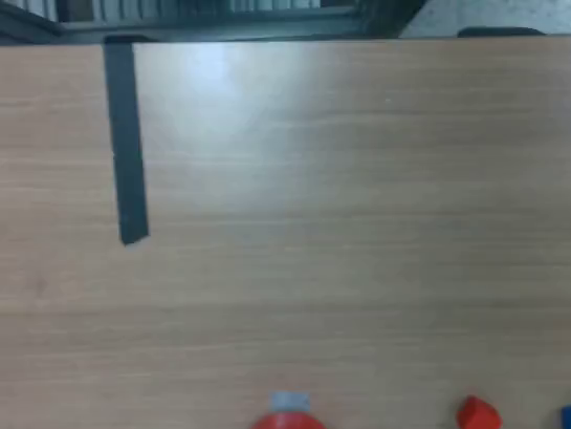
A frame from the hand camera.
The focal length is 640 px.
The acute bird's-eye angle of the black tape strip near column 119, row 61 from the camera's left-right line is 88°.
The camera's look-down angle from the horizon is 82°.
